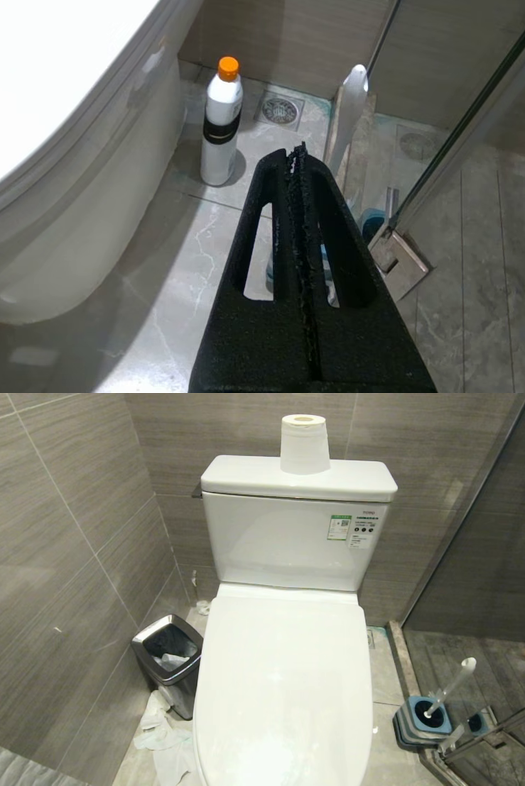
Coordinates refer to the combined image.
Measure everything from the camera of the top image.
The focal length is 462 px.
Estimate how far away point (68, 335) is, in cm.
71.0
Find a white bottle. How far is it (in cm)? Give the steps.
Position in the image: (222, 124)
Edges: (204, 119), (239, 123)
Size in the image = sqrt((239 - 204)^2 + (123 - 119)^2) = 35 px
Actual size: about 5.8 cm
Depth = focal length * actual size / size in the image = 462 * 5.8 / 35 = 76.6 cm
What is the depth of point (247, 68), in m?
1.068
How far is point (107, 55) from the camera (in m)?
0.446
